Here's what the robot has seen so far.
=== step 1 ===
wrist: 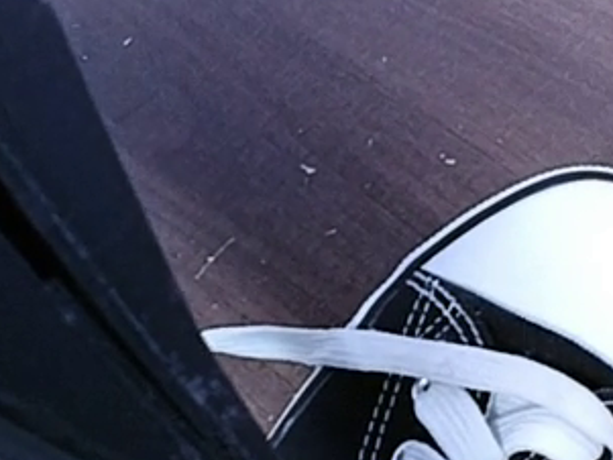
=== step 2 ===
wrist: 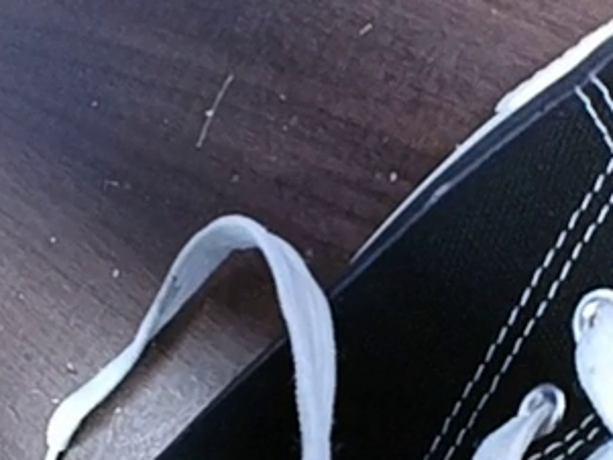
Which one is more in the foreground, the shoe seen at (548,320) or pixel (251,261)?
The shoe seen at (548,320)
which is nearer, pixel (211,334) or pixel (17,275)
Pixel (211,334)
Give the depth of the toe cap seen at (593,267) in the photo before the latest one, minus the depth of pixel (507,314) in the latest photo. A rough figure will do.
5 cm
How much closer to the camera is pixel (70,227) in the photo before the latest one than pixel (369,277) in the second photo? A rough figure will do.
5 cm
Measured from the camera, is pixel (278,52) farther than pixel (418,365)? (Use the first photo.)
Yes
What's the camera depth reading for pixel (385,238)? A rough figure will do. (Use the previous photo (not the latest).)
Around 21 cm
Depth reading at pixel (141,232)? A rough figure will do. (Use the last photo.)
Around 16 cm
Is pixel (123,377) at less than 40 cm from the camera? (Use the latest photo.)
Yes
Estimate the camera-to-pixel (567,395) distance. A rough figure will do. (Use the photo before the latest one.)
Around 12 cm
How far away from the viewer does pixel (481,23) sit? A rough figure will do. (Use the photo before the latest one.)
Around 25 cm
